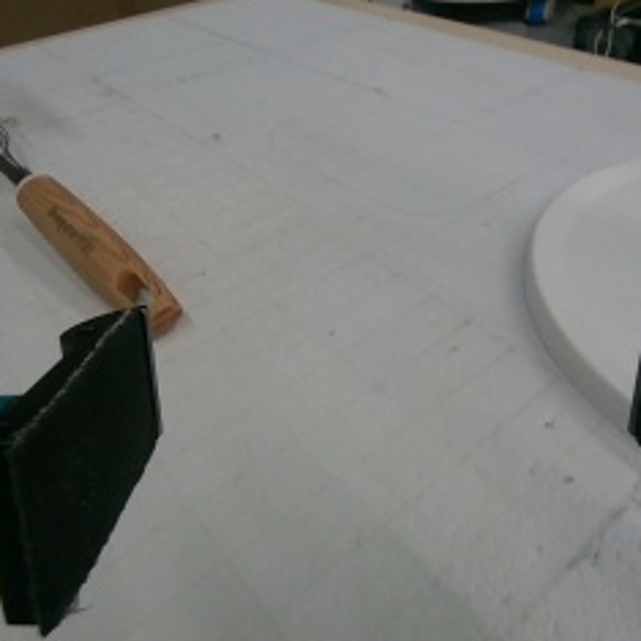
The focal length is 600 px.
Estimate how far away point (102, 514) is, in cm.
8.1
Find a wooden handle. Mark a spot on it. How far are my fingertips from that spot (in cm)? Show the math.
Where the fingertips would meet: at (378, 347), depth ≈ 11.2 cm
Wooden handle: at (96, 252), depth ≈ 23.8 cm
Forward = object depth - fingertip depth = 23.8 - 11.2 = 12.6 cm
Right of the fingertips ≈ -10.3 cm
Down from the fingertips ≈ -3.1 cm
Total distance = √(forward² + right² + down²) = √(12.6² + (-10.3)² + (-3.1)²) = 16.6 cm
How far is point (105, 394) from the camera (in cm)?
8.3
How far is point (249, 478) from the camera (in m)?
0.175
